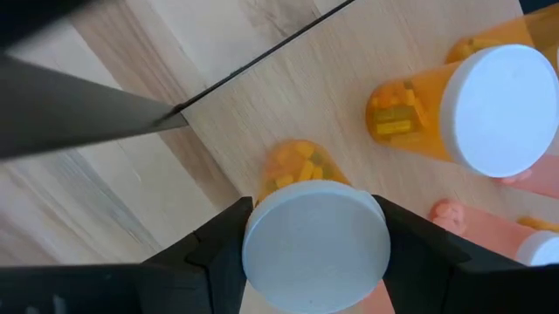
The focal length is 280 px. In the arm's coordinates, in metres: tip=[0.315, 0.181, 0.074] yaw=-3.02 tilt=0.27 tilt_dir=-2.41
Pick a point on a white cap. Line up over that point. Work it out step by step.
White cap: pixel (316, 247)
Going straight down, the gripper lands at: (308, 209)
Offset right in the image ≈ -0.009 m (measured parallel to the ground, though from here the point appears right of the landing spot)
Offset up in the image ≈ 0.002 m
Image right, in the arm's axes = (cos(yaw), sin(yaw)) = (cos(-3.02), sin(-3.02)) = (-0.993, -0.121)
Image up, in the arm's axes = (-sin(yaw), cos(yaw)) = (0.121, -0.993)
Move = offset right · image right + offset up · image up = -0.009 · (-0.993, -0.121) + 0.002 · (0.121, -0.993) = (0.009, -0.001) m
New position = tip + move = (0.315, 0.181) + (0.009, -0.001) = (0.324, 0.180) m
Length of the move = √(0.009² + (-0.001)²) = 0.009 m
Lined up before moving (within 0.02 m)? 0.009 < 0.02, so yes
